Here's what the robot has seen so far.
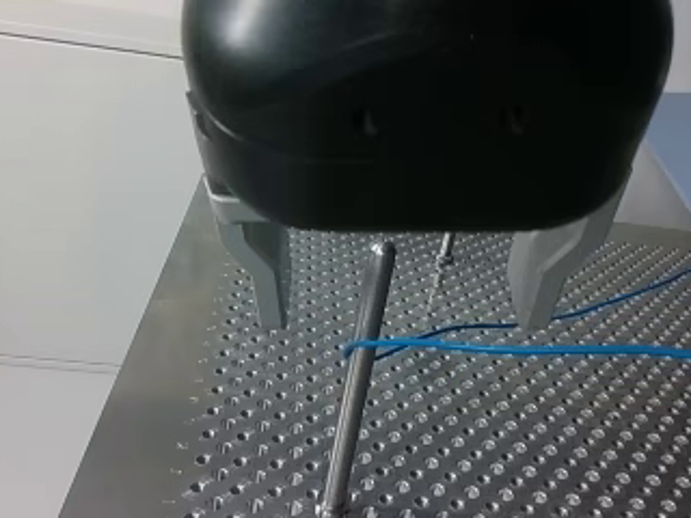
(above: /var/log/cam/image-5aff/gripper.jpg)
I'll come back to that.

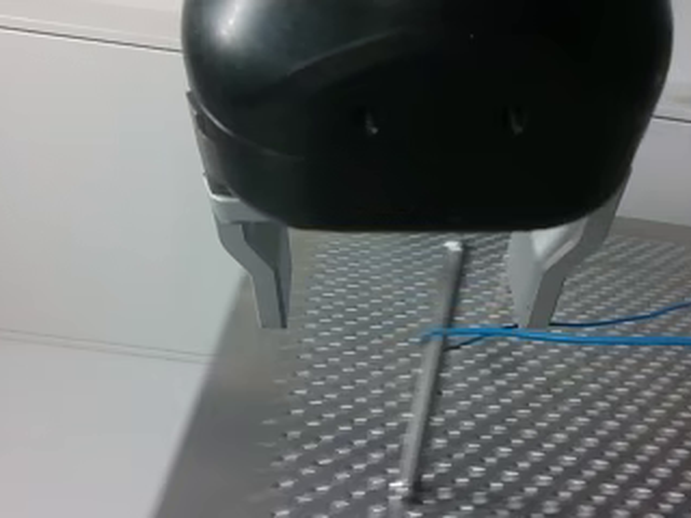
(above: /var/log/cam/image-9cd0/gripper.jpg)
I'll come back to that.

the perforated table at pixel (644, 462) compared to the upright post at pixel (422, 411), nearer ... the upright post
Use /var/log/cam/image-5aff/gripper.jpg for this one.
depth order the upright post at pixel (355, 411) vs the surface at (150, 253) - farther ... the surface at (150, 253)
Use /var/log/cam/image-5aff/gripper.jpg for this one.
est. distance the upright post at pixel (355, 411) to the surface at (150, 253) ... 1073 millimetres
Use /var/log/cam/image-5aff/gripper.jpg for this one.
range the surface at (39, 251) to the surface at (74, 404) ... 322 millimetres
